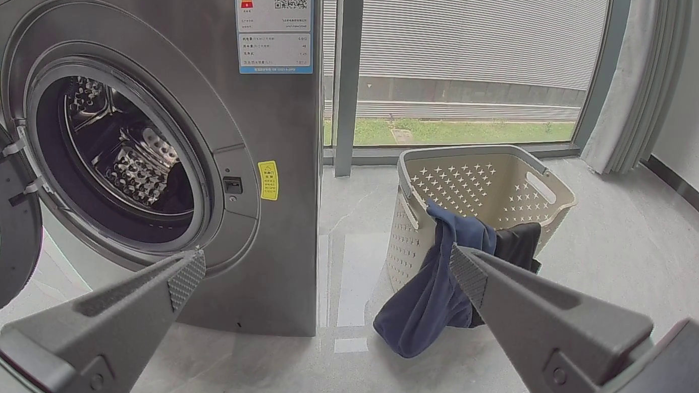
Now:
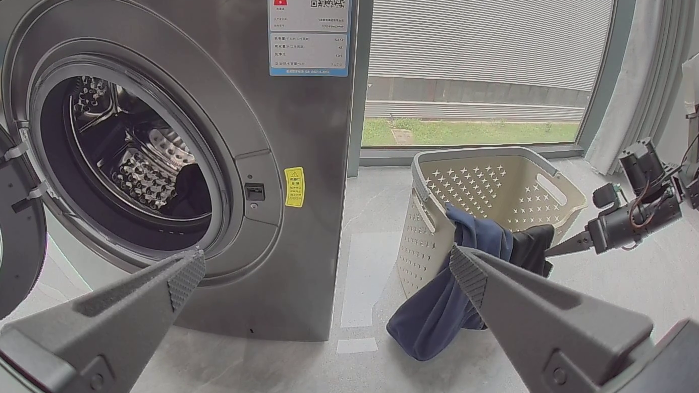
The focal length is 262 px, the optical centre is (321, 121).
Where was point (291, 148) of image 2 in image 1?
[264, 142]
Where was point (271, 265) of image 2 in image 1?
[253, 257]
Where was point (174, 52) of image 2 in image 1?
[155, 53]
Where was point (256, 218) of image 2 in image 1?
[236, 211]
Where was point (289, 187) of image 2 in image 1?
[264, 181]
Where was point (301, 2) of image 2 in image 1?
[266, 4]
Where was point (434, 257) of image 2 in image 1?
[418, 254]
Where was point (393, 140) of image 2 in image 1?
[393, 140]
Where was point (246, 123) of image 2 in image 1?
[221, 119]
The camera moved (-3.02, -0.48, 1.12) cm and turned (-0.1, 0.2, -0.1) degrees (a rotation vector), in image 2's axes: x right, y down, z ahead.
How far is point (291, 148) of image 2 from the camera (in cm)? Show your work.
Same point in image 1: (264, 142)
Lens distortion: small
Without the rotation = (264, 142) rotated by (0.1, -0.2, 0.1) degrees = (263, 141)
Parallax in x = 263 - 291 = -28 px
Pixels from centre = 263 - 321 = -58 px
Depth = (focal length × move right - pixels from centre × move ahead) / parallax = (262 × (-3.02) - (-58) × 1.12) / (-28) = (-791.24 - (-64.96)) / (-28) = -726.28 / (-28) = 25.9 cm
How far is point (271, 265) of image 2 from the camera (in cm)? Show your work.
Same point in image 1: (253, 257)
Lens distortion: too large to triangulate
Depth ≈ 33.5 cm
